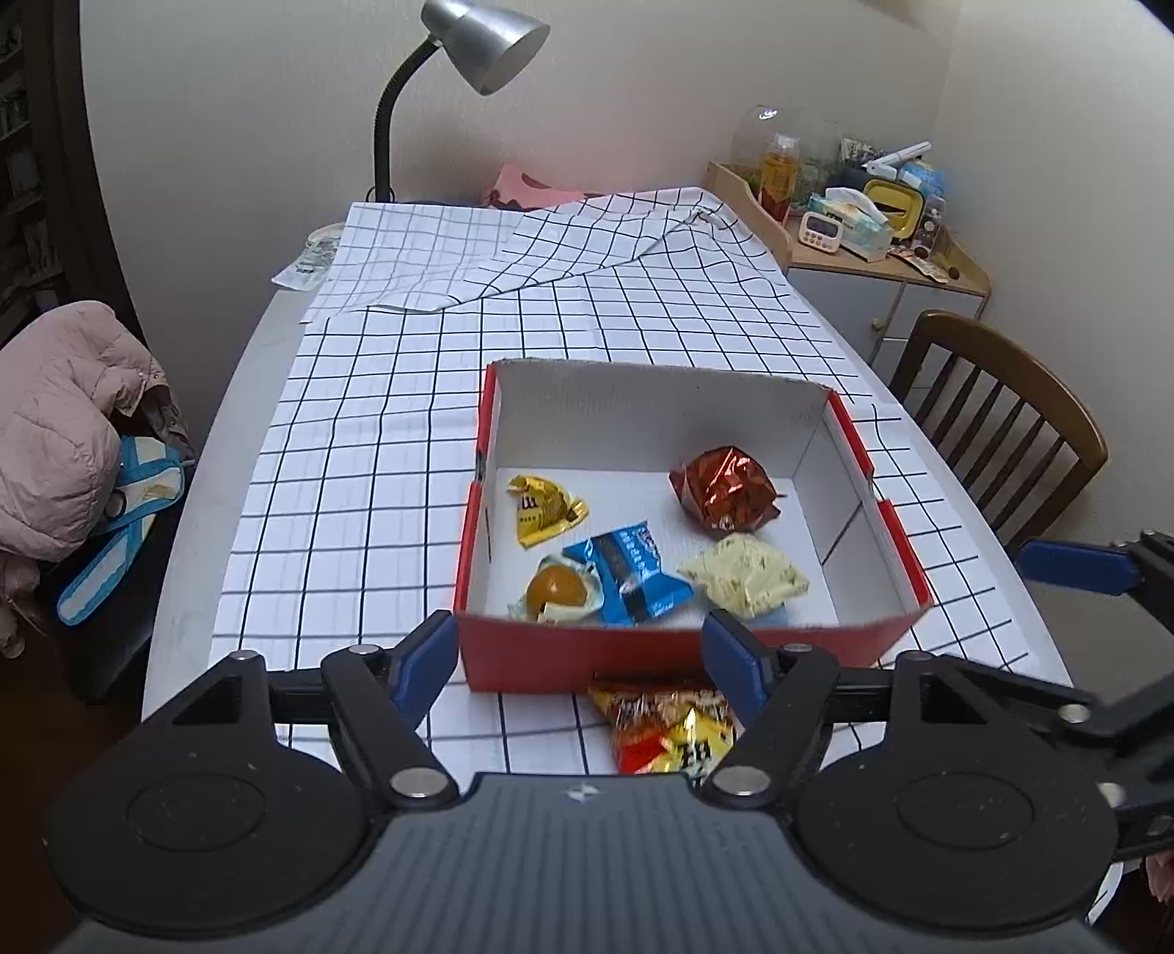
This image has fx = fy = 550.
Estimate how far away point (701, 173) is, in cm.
99.6
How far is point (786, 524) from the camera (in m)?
0.460
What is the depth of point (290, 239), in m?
0.900
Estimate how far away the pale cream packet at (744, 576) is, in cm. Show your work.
True size ≈ 6.3 cm
Opposite edges: (713, 545), (777, 609)
Apparent size = sqrt((777 - 713)^2 + (609 - 545)^2) = 91 px
Depth = focal length * true size / apparent size = 550 * 6.3 / 91 = 38.1 cm
